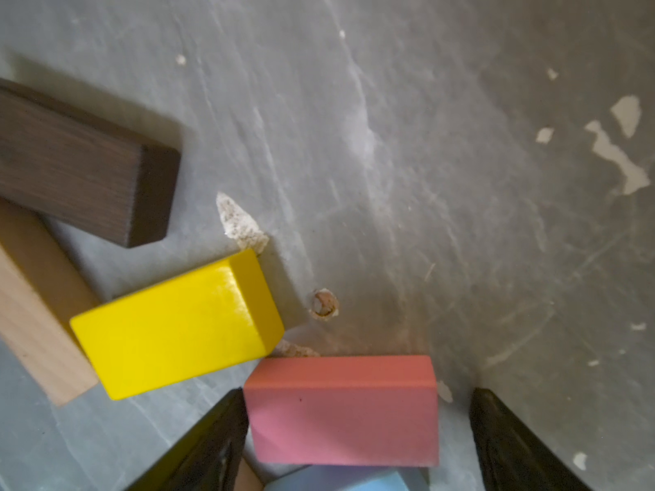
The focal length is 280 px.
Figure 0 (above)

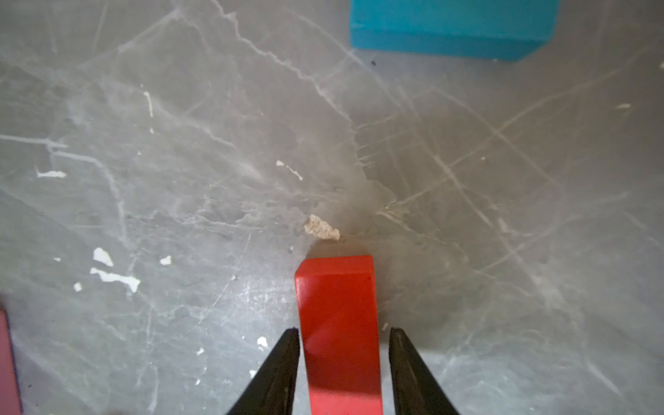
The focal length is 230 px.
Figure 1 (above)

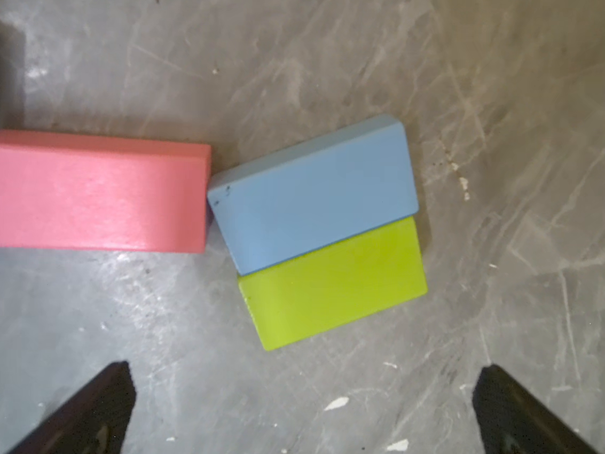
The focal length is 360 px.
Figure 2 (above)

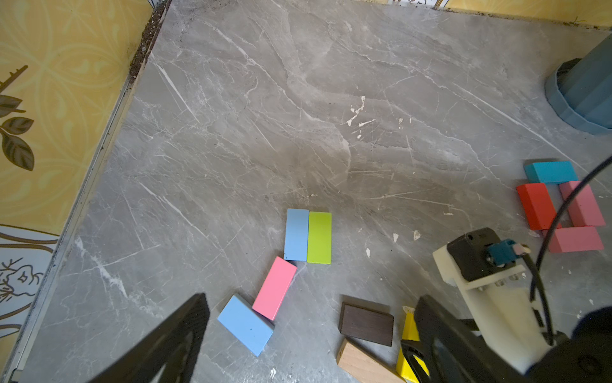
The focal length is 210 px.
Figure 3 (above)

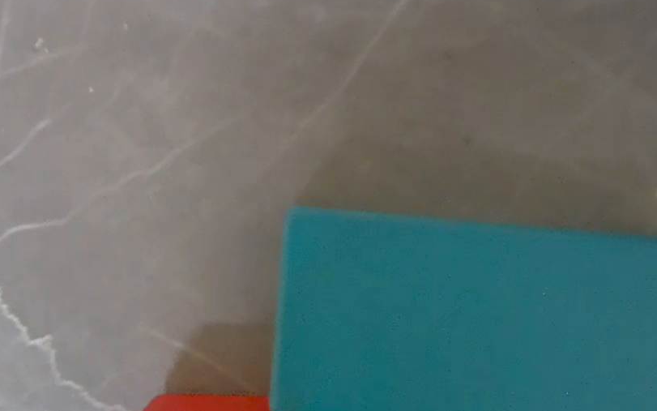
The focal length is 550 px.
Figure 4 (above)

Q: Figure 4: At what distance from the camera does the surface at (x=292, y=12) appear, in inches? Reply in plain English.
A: The depth is 3.6 in.
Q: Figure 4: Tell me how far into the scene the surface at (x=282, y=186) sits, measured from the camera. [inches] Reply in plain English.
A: The camera is 3.6 in from the surface at (x=282, y=186).
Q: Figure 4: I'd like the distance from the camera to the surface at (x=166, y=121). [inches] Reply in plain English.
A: Roughly 3.6 in from the viewpoint.
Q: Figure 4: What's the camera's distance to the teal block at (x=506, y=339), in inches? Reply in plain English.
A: About 3.1 in from the camera.
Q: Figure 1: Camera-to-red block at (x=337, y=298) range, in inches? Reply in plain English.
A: Around 3.2 in.
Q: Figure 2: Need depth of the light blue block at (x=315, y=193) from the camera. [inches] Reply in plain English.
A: 4.2 in from the camera.
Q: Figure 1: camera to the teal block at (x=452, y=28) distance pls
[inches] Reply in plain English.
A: Approximately 2.8 in.
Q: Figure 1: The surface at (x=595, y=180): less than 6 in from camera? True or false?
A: true
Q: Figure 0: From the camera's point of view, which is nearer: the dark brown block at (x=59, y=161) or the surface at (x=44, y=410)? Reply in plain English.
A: the dark brown block at (x=59, y=161)
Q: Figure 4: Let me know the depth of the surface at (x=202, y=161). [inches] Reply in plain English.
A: Depth: 3.6 in.
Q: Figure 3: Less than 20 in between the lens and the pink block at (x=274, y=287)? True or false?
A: true
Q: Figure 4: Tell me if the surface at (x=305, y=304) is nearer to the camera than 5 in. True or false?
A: true
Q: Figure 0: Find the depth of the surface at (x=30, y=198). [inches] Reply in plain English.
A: 3.5 in from the camera.
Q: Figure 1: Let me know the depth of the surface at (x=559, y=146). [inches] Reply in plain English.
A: About 3.4 in.
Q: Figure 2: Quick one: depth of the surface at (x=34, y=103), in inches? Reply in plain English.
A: Somewhere near 4.0 in.
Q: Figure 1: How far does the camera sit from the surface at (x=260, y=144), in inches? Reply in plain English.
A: Close to 3.7 in.
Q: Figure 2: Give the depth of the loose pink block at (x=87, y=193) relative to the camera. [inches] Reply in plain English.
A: It's about 3.9 in away.
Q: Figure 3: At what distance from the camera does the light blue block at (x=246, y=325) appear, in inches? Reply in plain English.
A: 9.5 in or so.
